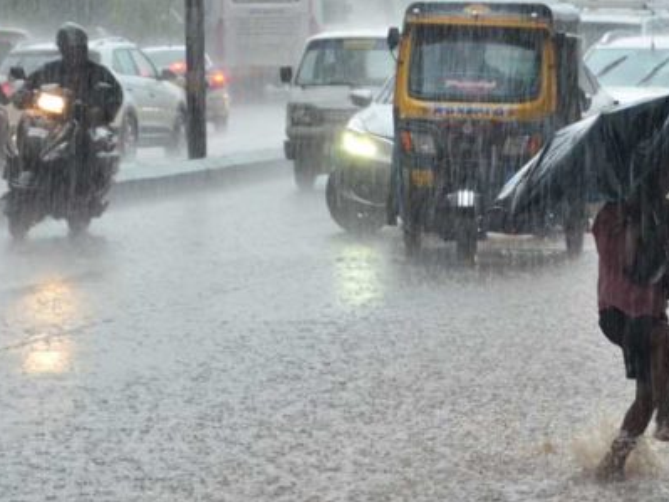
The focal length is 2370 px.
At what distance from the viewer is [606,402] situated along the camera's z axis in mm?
10332

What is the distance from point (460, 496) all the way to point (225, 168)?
18.7 m

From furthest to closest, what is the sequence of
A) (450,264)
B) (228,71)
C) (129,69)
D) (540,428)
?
(228,71) → (129,69) → (450,264) → (540,428)

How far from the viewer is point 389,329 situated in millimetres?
12894

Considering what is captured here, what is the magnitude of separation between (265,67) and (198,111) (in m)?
31.1

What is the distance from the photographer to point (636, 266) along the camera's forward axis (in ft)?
27.3

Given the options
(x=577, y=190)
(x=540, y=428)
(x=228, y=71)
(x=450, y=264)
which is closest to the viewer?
(x=577, y=190)

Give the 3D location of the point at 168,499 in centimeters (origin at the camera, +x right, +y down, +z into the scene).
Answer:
(-57, 86, 822)

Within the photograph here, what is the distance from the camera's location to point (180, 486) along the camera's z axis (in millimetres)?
8468

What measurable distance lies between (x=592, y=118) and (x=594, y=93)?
40.1 feet

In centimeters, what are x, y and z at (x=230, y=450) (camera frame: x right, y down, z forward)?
(-40, 77, 918)

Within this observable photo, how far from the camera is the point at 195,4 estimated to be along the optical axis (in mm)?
27007

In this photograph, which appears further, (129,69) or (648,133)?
(129,69)

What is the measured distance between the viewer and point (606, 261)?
8.43 m

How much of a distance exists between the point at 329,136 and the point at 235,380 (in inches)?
551

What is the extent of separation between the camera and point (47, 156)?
1838 centimetres

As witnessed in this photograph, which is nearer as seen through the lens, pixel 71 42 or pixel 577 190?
pixel 577 190

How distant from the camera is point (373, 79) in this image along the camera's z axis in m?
25.5

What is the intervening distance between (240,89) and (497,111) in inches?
1663

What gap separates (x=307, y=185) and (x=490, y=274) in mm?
9192

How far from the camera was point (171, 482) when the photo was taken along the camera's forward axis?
28.0 feet

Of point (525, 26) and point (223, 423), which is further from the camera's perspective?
point (525, 26)

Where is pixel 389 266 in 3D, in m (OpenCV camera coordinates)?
(0.39, 0.11, 16.53)
